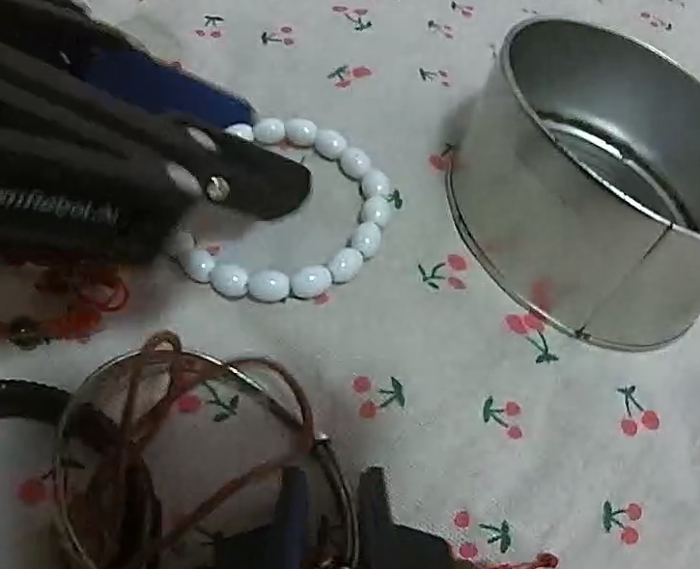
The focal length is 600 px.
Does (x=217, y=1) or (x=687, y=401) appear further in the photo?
(x=217, y=1)

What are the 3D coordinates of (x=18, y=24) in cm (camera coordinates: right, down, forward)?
(-8.2, -6.8, 12.3)

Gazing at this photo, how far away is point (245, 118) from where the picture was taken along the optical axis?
0.584ft

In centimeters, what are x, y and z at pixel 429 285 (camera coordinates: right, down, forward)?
(2.1, 0.0, 15.7)

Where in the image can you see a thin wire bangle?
(177,373)

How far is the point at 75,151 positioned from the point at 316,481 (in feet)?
0.274

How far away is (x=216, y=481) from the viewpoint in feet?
0.397

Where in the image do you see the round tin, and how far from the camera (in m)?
(621, 199), 0.125 m

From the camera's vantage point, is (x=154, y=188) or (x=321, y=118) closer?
(x=154, y=188)

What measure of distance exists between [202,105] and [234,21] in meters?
0.066

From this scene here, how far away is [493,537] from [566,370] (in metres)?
0.050

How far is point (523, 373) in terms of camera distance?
14.6cm

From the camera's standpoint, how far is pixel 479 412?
138 mm

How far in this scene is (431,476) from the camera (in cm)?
12.8

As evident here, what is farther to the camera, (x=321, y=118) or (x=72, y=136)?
(x=321, y=118)

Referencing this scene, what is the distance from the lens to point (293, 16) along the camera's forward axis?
21.5 centimetres

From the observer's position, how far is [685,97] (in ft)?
0.598

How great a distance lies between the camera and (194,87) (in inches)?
6.44
